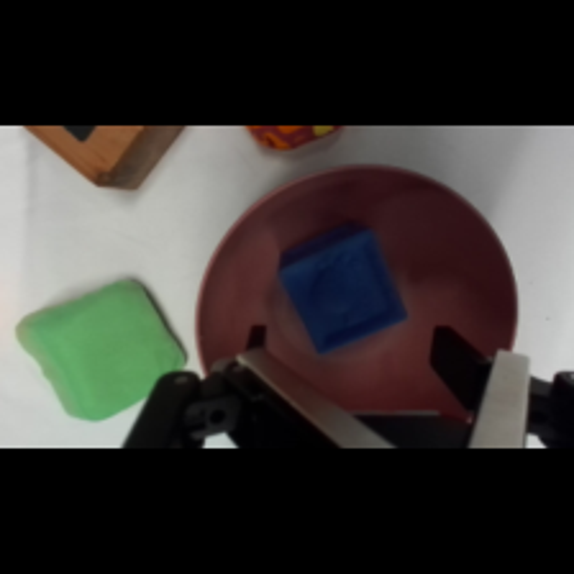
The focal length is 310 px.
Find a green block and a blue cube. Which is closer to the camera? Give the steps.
Green block: pixel (101, 349), depth ≈ 19.5 cm
Blue cube: pixel (342, 288), depth ≈ 16.8 cm
Comparison: 16.8 < 19.5
Closer to the camera: blue cube
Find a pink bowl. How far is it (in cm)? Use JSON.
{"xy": [475, 244], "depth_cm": 17.0}
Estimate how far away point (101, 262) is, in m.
0.22
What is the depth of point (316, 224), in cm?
20.5
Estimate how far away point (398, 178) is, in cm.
15.5
